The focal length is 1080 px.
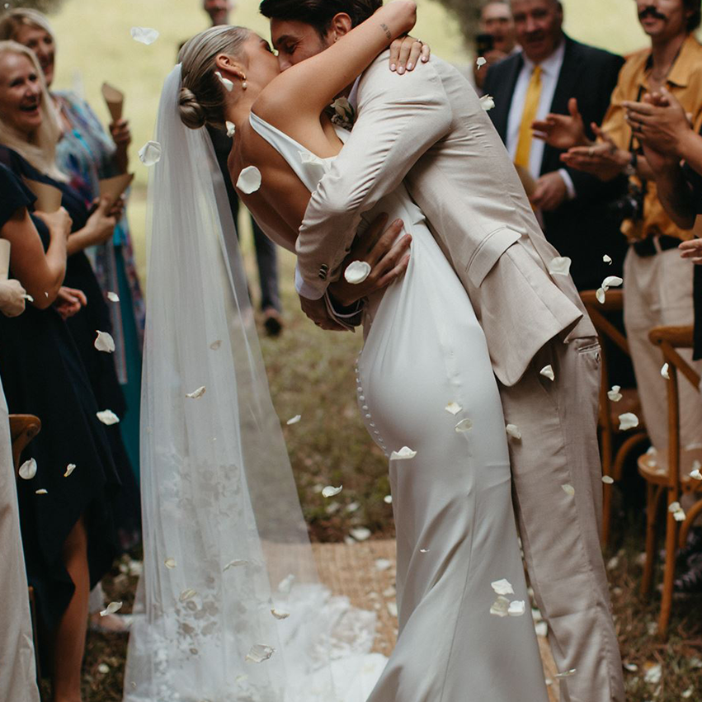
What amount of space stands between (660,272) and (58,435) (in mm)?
2454

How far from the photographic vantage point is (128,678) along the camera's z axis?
3545 millimetres

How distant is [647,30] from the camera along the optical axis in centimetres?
445

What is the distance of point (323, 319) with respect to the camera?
3.01m

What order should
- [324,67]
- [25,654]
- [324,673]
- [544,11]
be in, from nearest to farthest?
[324,67] < [25,654] < [324,673] < [544,11]

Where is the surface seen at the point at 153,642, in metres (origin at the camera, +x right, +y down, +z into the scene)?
(-0.63, 0.92, 3.47)

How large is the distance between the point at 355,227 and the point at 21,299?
107 cm

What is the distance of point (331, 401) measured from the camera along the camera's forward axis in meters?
7.20

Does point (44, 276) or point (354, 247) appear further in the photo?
point (44, 276)

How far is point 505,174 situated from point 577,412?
2.05 ft

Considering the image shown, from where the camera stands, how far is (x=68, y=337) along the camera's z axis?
3.73 m

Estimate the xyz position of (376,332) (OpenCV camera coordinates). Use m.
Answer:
(0.07, -0.05, 2.75)

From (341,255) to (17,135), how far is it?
1.99m

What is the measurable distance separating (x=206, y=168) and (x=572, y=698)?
1.87m

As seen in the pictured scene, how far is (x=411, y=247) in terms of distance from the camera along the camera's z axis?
269cm

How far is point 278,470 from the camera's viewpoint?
370 centimetres

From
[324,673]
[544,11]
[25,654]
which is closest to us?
[25,654]

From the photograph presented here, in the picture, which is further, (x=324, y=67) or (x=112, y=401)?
(x=112, y=401)

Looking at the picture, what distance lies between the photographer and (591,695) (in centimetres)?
268

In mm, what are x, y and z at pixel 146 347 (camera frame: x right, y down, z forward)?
(-633, -11, 3353)

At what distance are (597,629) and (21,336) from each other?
6.65 feet

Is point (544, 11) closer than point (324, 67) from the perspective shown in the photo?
No

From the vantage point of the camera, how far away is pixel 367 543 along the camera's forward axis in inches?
203
